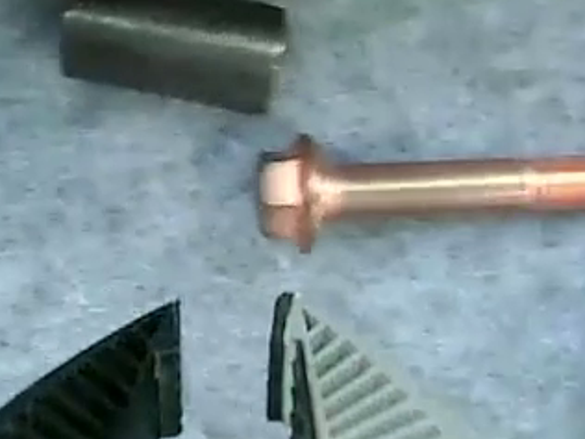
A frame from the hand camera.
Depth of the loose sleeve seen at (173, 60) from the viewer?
Looks like 128 millimetres.
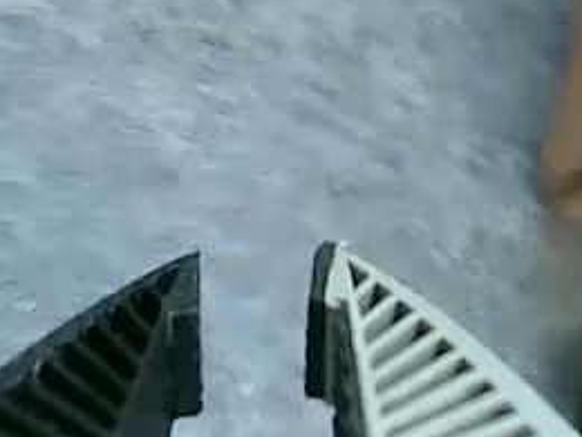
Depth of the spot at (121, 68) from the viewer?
Looks like 186 millimetres.
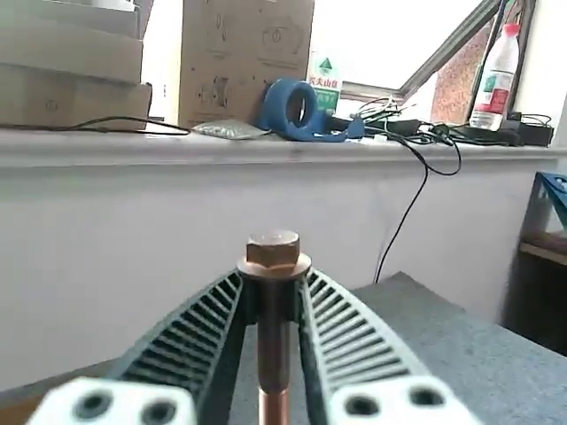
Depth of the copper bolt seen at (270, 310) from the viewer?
Looks like 116 millimetres.
